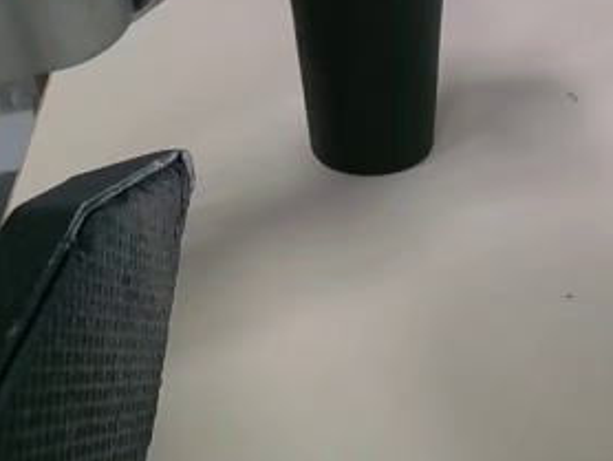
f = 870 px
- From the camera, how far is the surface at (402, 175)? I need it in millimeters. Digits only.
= 397
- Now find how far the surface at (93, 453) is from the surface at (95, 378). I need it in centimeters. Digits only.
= 0.6
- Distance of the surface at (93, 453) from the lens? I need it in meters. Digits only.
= 0.075
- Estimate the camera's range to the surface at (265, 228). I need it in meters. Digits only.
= 0.369
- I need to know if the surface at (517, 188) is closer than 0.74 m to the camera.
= Yes.
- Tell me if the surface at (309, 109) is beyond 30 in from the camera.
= No.
